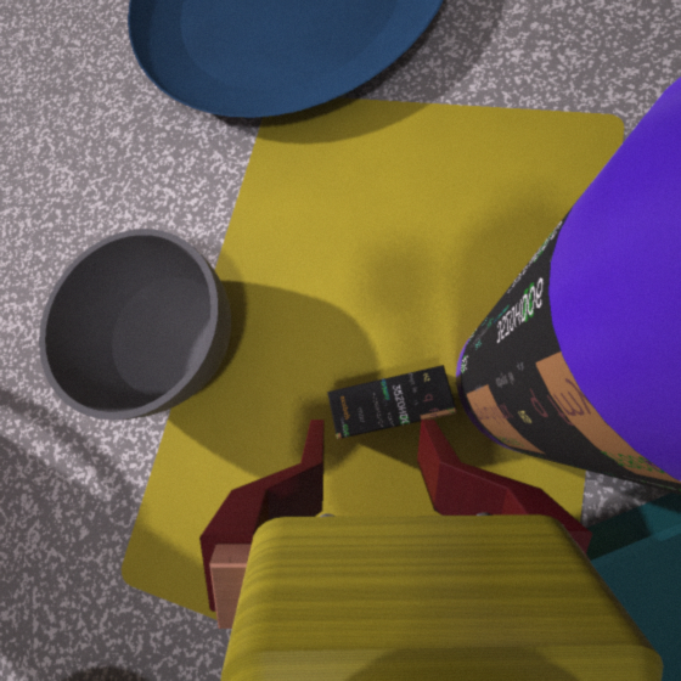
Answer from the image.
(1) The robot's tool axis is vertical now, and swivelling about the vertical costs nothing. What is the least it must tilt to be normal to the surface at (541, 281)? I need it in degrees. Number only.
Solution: 90
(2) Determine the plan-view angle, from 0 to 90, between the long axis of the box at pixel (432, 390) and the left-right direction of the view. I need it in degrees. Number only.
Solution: 12
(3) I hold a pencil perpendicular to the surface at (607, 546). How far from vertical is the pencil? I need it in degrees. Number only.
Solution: 89
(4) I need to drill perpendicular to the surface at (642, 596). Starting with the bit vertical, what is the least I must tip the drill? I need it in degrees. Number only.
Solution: 0
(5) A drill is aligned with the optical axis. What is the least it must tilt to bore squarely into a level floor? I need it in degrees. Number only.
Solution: 16
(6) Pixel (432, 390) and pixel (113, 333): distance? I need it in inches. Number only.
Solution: 7.2
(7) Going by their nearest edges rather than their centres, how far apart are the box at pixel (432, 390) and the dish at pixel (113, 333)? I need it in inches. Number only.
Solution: 2.2
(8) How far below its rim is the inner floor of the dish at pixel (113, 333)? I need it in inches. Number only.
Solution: 1.3
